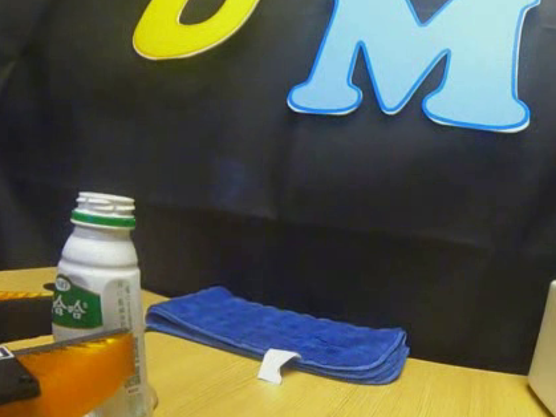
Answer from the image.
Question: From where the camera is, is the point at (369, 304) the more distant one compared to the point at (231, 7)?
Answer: no

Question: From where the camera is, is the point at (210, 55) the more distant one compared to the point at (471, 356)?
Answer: yes

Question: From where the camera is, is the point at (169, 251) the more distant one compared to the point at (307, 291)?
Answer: yes

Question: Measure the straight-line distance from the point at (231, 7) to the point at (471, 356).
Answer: approx. 762 mm

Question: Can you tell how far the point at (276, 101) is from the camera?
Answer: approx. 638 mm

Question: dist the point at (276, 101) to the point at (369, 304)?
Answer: approx. 370 mm

